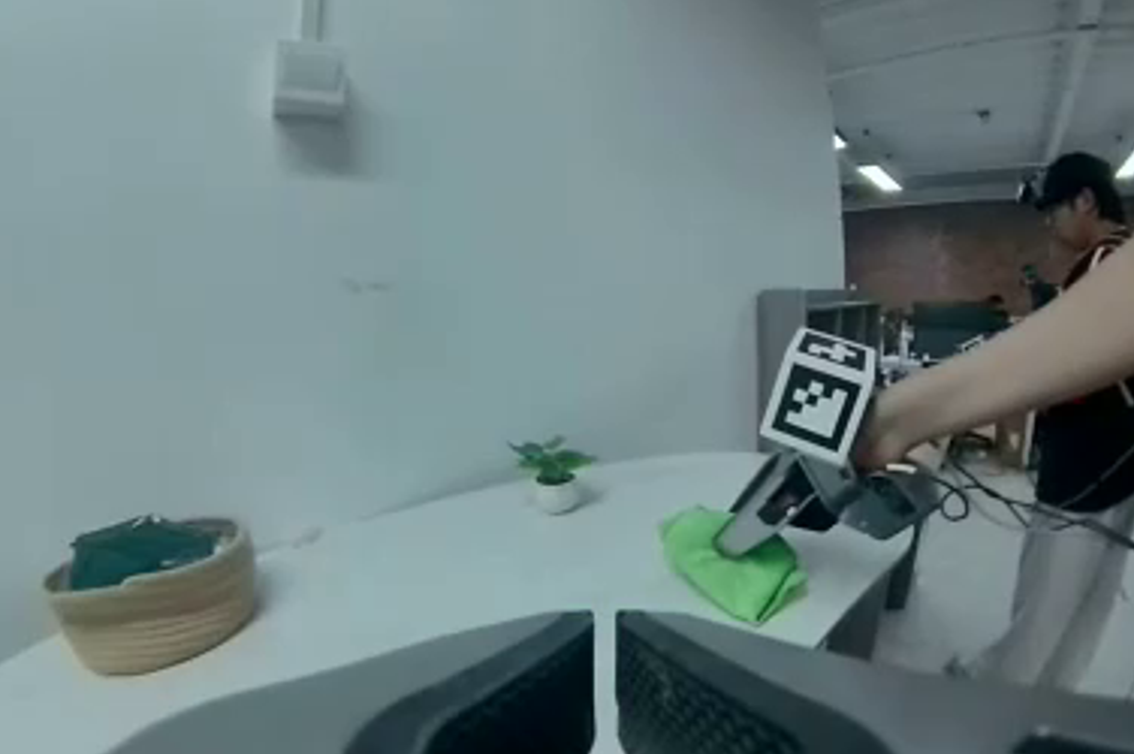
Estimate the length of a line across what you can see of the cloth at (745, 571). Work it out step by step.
Real size ≈ 13.9 cm
Edge pixels: (665, 518), (791, 602)
Size in pixels = √((791 - 665)² + (602 - 518)²) = 151 px
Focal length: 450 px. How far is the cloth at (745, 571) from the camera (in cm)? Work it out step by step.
Depth = focal length · real size / size in pixels = 450 · 13.9 / 151 = 41.4 cm
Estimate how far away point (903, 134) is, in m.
3.450
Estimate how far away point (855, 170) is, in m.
4.067
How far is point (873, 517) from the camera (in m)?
0.316
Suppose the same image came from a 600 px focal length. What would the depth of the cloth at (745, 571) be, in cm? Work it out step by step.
Depth = focal length · real size / size in pixels = 600 · 13.9 / 151 = 55.2 cm
